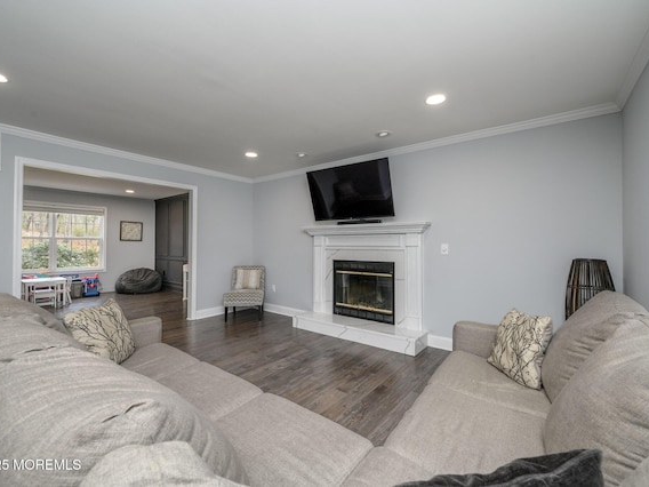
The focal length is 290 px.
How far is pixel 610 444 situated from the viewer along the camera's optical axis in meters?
0.75

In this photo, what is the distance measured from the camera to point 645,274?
1841mm

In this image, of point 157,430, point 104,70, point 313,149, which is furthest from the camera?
point 313,149

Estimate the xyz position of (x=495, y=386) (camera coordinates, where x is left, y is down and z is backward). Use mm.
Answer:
(-964, 807, -1607)

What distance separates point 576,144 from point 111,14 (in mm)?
3664

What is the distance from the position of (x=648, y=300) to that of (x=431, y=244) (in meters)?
1.89

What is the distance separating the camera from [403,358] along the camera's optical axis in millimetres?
3086

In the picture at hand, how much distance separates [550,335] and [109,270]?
878 cm

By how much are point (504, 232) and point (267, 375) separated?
9.10 ft

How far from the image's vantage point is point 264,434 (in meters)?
1.18

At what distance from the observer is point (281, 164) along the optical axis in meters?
4.48

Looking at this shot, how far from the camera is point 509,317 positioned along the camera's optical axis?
1932mm

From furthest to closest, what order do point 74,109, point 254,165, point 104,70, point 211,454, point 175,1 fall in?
point 254,165 → point 74,109 → point 104,70 → point 175,1 → point 211,454

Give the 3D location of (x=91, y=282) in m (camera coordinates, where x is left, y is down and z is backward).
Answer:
(5.35, 0.91, -6.86)

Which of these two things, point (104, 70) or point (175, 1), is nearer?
point (175, 1)

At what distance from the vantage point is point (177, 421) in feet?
2.14

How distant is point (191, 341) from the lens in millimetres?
3682

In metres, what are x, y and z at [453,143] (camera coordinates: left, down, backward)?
(-1.49, -1.15, -3.30)

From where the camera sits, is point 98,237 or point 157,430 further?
point 98,237

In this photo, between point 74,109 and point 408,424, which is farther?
point 74,109

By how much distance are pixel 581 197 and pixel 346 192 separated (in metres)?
2.46

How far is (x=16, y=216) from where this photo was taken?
3.26 metres

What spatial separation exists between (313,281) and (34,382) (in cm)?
391
